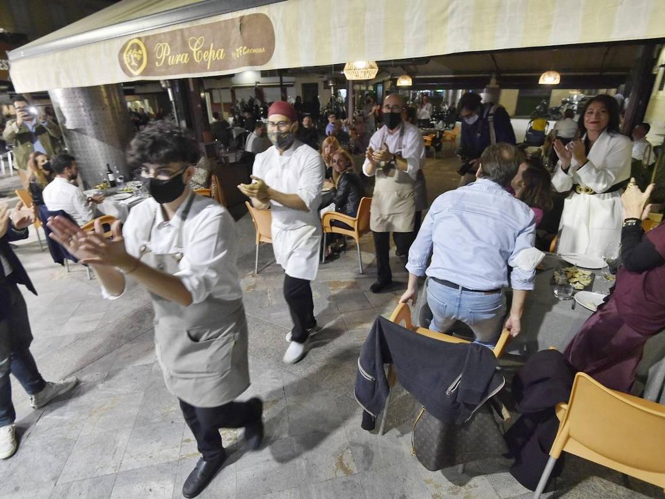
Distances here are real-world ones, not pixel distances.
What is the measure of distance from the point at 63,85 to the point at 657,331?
15.4 feet

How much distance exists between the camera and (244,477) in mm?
2206

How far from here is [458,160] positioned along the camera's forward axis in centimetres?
1182

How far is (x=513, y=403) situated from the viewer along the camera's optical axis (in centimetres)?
261

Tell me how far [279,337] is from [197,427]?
1484 mm

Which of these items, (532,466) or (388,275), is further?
(388,275)

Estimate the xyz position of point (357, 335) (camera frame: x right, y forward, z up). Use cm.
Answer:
(24, 345, -81)

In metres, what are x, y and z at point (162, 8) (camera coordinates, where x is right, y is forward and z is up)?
(-1.34, 2.88, 1.90)

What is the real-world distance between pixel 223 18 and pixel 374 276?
10.3ft

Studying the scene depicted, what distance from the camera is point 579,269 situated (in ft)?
8.07

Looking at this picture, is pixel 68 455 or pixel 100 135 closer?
pixel 68 455

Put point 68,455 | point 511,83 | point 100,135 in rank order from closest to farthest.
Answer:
point 68,455 → point 100,135 → point 511,83

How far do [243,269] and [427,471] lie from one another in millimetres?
3346

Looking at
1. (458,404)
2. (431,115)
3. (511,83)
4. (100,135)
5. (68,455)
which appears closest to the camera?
(458,404)

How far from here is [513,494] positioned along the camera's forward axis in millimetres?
2060

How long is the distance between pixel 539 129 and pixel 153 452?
46.9 ft

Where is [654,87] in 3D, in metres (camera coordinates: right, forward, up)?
(9.15, 10.20, 4.58)

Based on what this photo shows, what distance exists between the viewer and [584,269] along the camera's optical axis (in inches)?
97.9

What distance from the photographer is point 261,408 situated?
2.29 meters

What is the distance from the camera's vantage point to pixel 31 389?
269 centimetres

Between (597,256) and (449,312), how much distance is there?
1.41 meters

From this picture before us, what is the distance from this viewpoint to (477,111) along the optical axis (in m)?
4.85

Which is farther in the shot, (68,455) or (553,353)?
(68,455)
